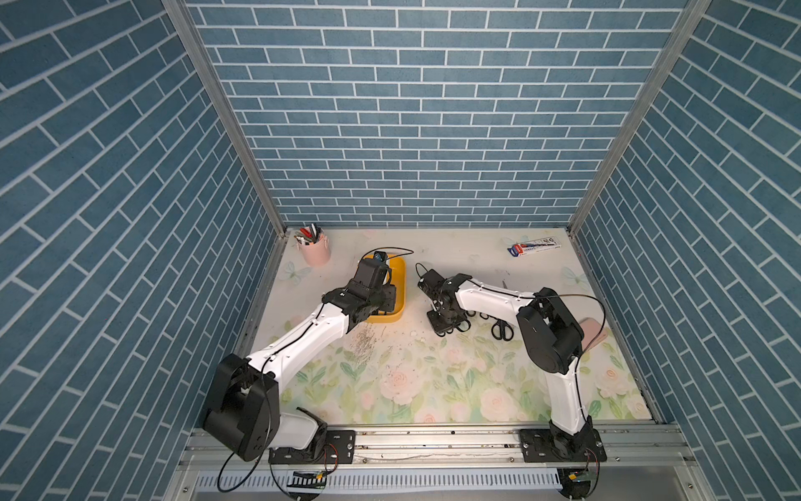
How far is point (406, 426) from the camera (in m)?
0.795
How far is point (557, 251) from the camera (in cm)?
116.7
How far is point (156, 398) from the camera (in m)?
0.663
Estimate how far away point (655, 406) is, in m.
0.865
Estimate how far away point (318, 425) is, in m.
0.651
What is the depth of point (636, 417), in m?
0.808
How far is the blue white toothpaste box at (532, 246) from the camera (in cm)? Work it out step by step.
Real size ~ 19.4 cm
Opposite edges: (508, 251), (557, 241)
Apparent size = sqrt((557 - 508)**2 + (251 - 241)**2) = 50 px
Focal length ~ 310 px
Depth = focal length * real size / apparent size = 310 * 19.4 / 50 = 120.3 cm
